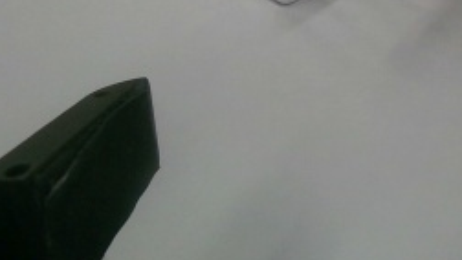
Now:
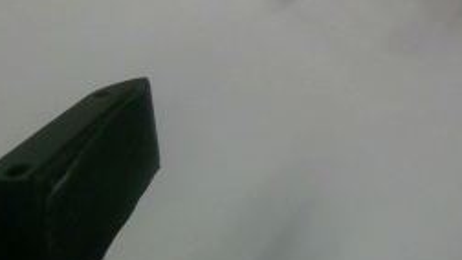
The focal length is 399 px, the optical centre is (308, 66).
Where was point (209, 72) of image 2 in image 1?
[221, 90]
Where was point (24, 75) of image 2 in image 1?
[38, 91]
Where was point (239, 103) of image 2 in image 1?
[250, 122]
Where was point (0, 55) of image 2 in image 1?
[14, 70]
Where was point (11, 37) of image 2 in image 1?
[25, 52]
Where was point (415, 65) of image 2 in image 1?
[424, 85]
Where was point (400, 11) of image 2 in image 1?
[409, 31]
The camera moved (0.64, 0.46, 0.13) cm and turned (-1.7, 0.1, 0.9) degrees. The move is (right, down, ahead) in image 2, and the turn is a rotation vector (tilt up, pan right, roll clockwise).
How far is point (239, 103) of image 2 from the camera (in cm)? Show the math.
Match in image 1: (250, 122)
Lens distortion: small
Corrected for the turn = (250, 122) rotated by (1.7, -0.1, -0.9) degrees = (250, 111)
Parallax in x = 250 − 239 = 11 px
Pixels from centre = 250 − 308 = -58 px
Depth = (focal length × move right − pixels from centre × move ahead) ÷ parallax = (399 × 0.64 − (-58) × 0.13) ÷ 11 = (255.36 − (-7.54)) ÷ 11 = 262.9 ÷ 11 = 23.9 cm
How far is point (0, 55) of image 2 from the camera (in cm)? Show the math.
Match in image 1: (14, 70)
Lens distortion: small
Corrected for the turn = (14, 70) rotated by (1.7, -0.1, -0.9) degrees = (13, 63)
Parallax in x = 13 − 0 = 13 px
Pixels from centre = 13 − 308 = -295 px
Depth = (focal length × move right − pixels from centre × move ahead) ÷ parallax = (399 × 0.64 − (-295) × 0.13) ÷ 13 = (255.36 − (-38.35)) ÷ 13 = 293.71 ÷ 13 = 22.6 cm
